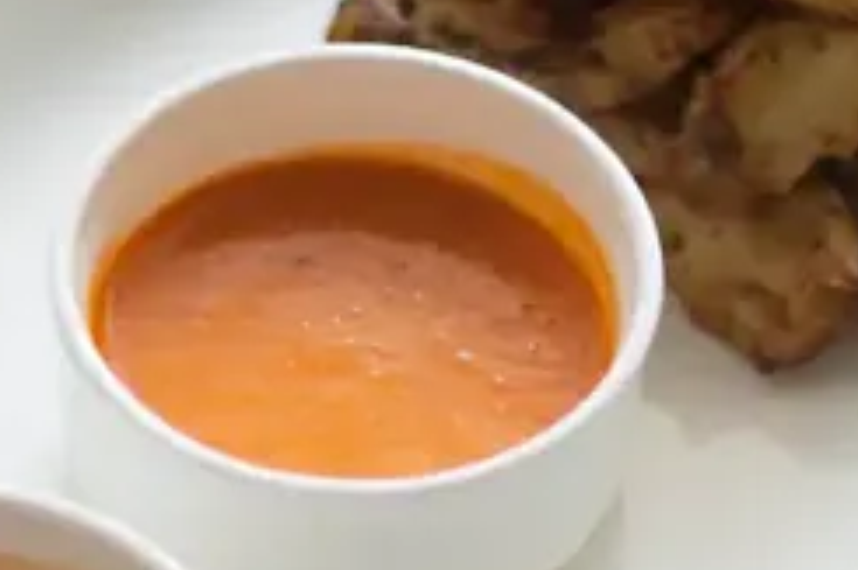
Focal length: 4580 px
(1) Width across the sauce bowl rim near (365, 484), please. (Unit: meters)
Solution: 0.070 m
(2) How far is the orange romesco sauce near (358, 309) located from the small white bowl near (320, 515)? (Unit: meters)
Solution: 0.044 m
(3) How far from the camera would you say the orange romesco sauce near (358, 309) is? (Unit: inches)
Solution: 21.4 in
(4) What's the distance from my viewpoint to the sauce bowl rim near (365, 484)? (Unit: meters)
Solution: 0.506 m
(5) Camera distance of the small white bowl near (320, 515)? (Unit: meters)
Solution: 0.506 m
